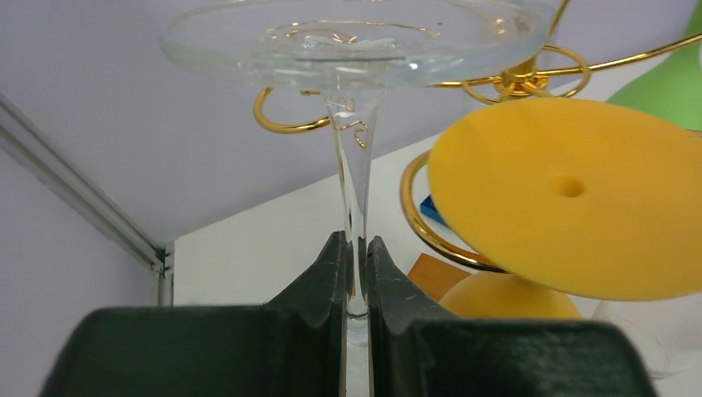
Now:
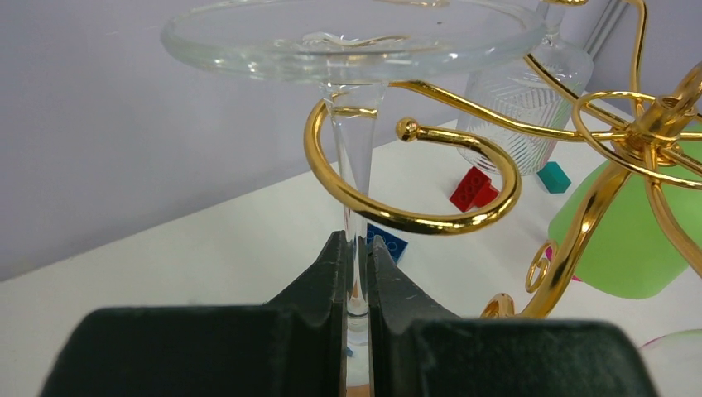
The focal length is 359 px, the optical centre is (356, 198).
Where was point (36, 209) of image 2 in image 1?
[196, 186]
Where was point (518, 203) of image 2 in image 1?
hidden
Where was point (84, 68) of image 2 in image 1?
[216, 86]
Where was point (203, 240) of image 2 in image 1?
[303, 209]
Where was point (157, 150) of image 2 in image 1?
[267, 141]
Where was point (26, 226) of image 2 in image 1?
[192, 198]
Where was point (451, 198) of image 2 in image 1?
hidden
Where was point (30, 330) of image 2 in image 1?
[195, 266]
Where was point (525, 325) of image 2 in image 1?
on the gripper
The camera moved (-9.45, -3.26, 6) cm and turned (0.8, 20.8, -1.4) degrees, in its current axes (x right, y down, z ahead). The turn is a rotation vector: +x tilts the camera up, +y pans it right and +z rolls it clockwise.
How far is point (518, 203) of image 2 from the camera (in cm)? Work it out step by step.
Match in image 1: hidden, so can't triangulate
Depth ≈ 55.5 cm
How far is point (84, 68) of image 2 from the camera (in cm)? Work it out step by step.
Match in image 1: (216, 86)
Lens distortion: small
With the camera's turn undone = (216, 86) rotated by (-0.8, -20.8, 1.4) degrees = (37, 58)
Parallax in x = 37 - 84 = -47 px
Pixels from centre = 37 - 356 = -319 px
Depth = (focal length · move right - pixels from centre · move ahead) / parallax = (359 · (-9.45) - (-319) · 6) / (-47) = (-3392.55 - (-1914)) / (-47) = -1478.55 / (-47) = 31.5 cm
